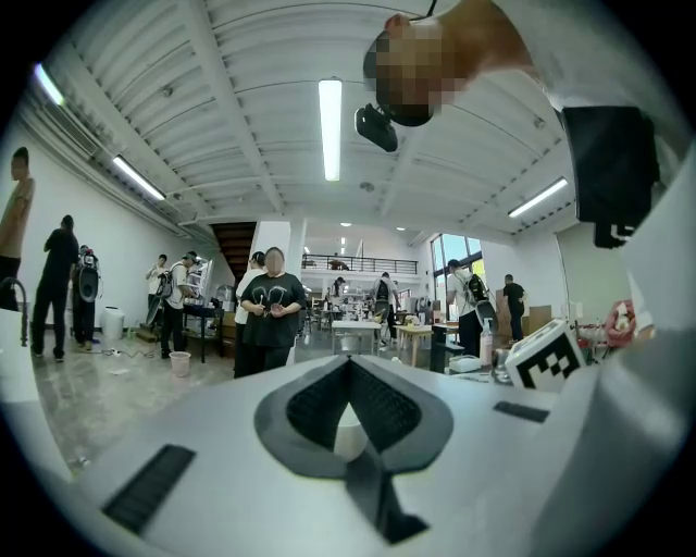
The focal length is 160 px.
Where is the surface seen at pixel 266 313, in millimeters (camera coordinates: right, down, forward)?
(-648, 282, 1205)

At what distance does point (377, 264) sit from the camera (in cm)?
361.2

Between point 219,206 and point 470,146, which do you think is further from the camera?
point 219,206

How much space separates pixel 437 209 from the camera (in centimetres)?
246.5

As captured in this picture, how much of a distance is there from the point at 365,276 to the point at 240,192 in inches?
117.84

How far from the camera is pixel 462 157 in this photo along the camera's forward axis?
4.580 feet

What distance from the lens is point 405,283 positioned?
3600mm

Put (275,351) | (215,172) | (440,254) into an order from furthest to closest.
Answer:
1. (440,254)
2. (215,172)
3. (275,351)

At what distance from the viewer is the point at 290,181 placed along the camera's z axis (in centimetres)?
219.8

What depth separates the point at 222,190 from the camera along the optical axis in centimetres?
233.9

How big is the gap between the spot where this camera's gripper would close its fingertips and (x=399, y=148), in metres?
2.119

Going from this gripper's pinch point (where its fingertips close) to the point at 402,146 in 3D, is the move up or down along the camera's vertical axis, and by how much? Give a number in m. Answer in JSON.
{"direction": "up", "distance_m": 1.493}

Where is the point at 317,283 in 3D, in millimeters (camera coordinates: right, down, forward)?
(-715, 114, 3630)

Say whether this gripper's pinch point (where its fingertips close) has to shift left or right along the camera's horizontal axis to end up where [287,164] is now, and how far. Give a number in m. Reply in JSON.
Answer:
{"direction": "left", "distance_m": 0.830}

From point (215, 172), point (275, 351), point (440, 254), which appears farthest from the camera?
point (440, 254)

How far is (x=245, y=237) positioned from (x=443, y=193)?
3985 millimetres

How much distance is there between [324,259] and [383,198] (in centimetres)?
187.8

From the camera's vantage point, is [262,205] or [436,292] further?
[436,292]

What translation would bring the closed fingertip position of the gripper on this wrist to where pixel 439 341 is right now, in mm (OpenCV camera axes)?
(291, 153, 369)

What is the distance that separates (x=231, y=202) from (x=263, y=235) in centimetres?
100.9

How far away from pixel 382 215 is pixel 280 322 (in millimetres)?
2305

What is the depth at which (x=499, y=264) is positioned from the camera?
2.761 metres

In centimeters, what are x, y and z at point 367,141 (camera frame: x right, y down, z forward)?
(19.8, -148.8, 147.6)

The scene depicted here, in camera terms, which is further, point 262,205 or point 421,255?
point 421,255

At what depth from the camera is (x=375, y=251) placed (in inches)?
143.34

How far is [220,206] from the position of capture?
259.3 centimetres

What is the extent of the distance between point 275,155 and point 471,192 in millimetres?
2731
